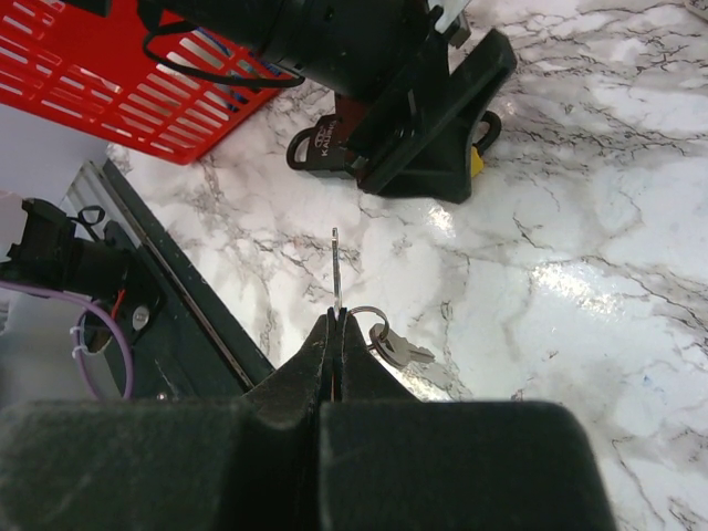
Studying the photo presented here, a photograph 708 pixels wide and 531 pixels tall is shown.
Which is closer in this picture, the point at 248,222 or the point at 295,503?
the point at 295,503

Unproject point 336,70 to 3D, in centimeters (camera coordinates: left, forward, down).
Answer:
(0.9, 20.4, -9.3)

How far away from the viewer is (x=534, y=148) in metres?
0.28

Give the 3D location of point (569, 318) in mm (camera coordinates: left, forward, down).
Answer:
(-120, 244, 28)

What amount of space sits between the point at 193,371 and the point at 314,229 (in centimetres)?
18.4

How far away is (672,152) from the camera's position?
0.777 feet

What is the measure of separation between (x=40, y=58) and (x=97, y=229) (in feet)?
0.98

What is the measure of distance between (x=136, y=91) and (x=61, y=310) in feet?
1.24

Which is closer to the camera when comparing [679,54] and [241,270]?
[679,54]

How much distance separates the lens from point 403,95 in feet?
0.69

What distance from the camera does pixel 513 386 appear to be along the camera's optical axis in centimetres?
25.0

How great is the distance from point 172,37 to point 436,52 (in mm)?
271

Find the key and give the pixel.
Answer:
(335, 266)

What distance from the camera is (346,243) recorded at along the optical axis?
349 millimetres

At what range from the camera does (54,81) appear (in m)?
0.36

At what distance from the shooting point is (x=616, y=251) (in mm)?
239

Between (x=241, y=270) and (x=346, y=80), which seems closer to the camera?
(x=346, y=80)

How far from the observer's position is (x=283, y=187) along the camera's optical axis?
411 millimetres
